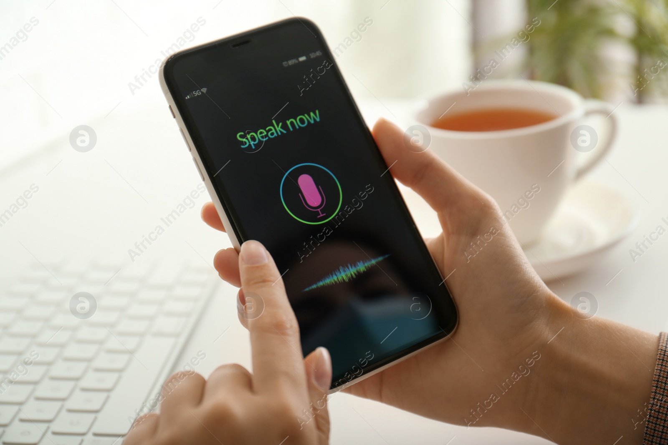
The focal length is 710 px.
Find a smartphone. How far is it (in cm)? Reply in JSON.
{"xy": [309, 194], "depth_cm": 32.2}
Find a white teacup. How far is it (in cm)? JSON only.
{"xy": [520, 150], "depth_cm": 35.4}
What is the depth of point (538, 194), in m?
0.365
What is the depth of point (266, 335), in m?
0.253
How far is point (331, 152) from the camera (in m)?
0.330
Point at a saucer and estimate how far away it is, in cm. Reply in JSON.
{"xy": [583, 230], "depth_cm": 38.7}
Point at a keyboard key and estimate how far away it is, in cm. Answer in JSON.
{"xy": [133, 386], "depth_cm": 30.4}
